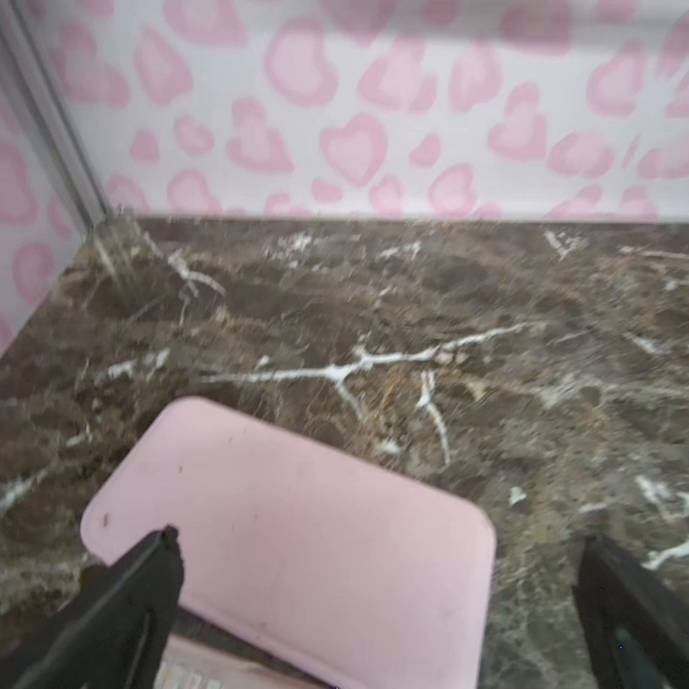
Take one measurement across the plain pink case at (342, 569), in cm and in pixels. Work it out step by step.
Actual size ~ 20.1 cm
Edge pixels: (109, 479), (484, 625)
Size in the image = sqrt((484 - 109)**2 + (625 - 479)**2) = 402 px
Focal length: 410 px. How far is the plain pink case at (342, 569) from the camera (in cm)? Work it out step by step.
Distance from the camera = focal length * actual size / size in the image = 410 * 20.1 / 402 = 20.5 cm
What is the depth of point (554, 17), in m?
0.377
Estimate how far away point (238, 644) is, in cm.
19.7
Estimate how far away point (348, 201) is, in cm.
48.7
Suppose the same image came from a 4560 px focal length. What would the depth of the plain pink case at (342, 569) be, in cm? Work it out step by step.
Distance from the camera = focal length * actual size / size in the image = 4560 * 20.1 / 402 = 228.0 cm
